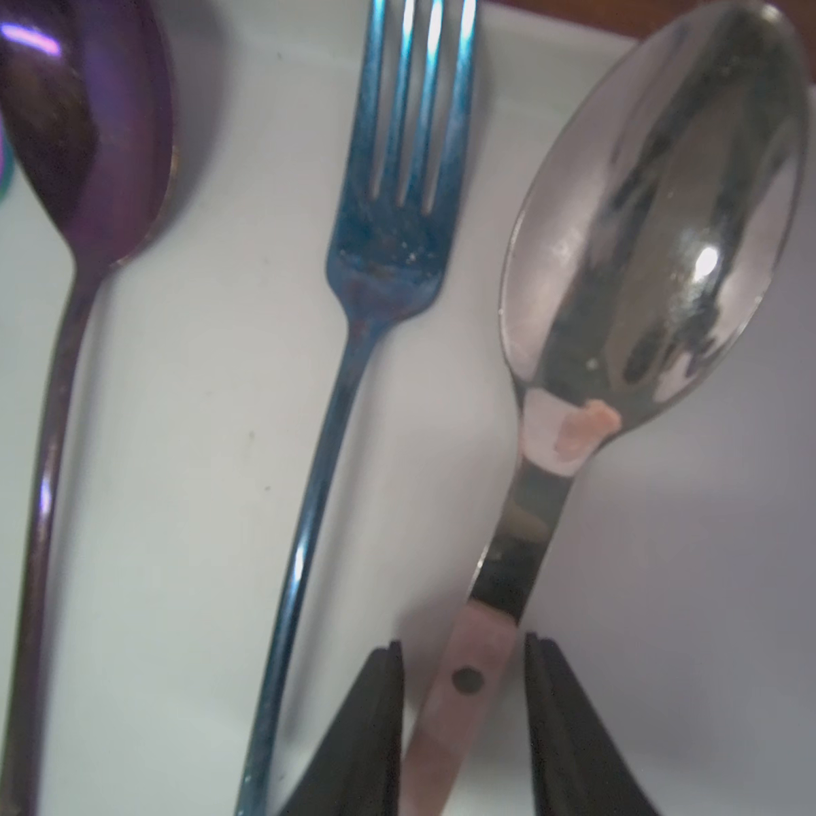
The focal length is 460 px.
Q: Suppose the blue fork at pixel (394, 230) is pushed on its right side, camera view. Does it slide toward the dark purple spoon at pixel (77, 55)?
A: yes
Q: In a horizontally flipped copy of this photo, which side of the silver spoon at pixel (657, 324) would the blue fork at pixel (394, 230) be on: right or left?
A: right
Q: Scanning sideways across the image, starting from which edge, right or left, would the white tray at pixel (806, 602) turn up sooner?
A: right
